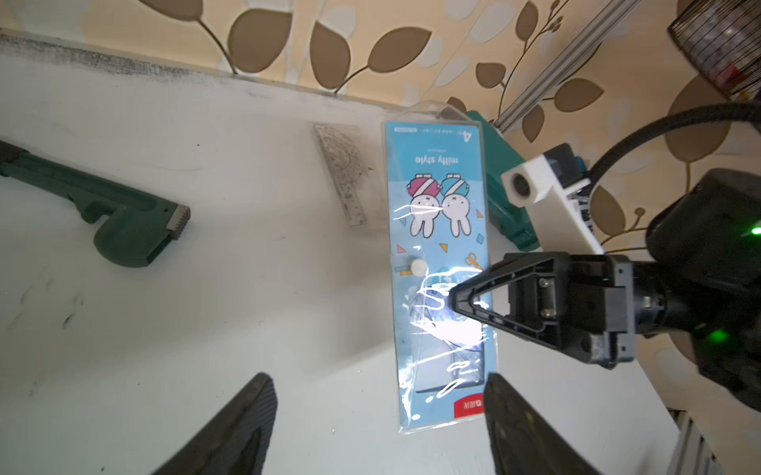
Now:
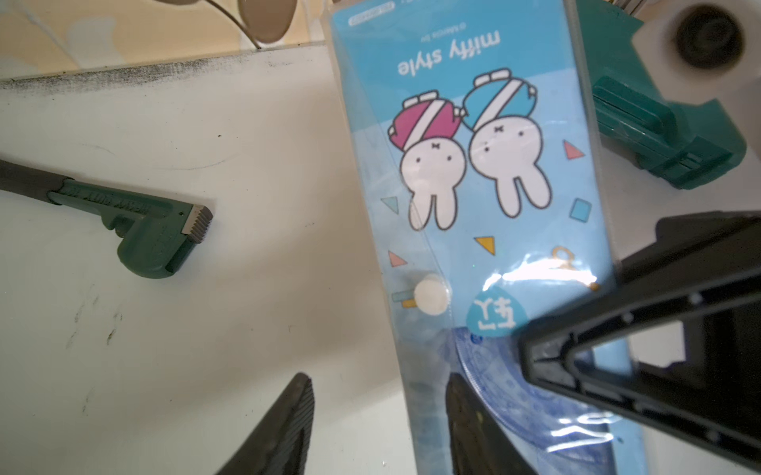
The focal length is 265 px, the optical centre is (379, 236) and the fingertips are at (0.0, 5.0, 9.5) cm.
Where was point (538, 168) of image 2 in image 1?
[467, 218]
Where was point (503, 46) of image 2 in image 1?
[458, 164]
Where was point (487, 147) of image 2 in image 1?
[449, 204]
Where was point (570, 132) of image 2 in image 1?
[479, 206]
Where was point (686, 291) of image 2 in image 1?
[510, 272]
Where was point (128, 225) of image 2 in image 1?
[105, 212]
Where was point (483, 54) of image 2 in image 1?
[451, 165]
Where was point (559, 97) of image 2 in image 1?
[476, 191]
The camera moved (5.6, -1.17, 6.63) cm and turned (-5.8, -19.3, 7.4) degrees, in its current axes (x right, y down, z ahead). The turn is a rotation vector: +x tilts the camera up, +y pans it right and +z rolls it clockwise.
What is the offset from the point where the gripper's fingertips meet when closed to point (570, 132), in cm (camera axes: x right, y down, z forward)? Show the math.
Same point in image 1: (479, 206)
Lens distortion: small, but non-square pixels can throw off triangulation
Depth by eye ≈ 9.4 cm
Right of the camera ≈ 6.8 cm
Down from the camera ≈ -3.5 cm
Offset = (right, down, depth) - fingertips = (6.8, -3.5, 9.4) - (0.0, 5.0, 9.5) = (6.8, -8.5, -0.1) cm
Between the fingers? no
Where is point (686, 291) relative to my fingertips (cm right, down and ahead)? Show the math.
Same point in image 1: (510, 272)
Lens distortion: small, but non-square pixels can throw off triangulation
Depth by eye ≈ 7.8 cm
Right of the camera = (x - centre x) * depth / focal length = (686 - 379) * 7.8 / 265 = 9.0 cm
Down from the camera = (y - centre y) * depth / focal length = (291 - 236) * 7.8 / 265 = 1.6 cm
Offset = (right, down, depth) - fingertips = (9.0, 1.6, 7.8) - (0.0, 5.0, 9.5) = (9.0, -3.4, -1.7) cm
Between the fingers? no
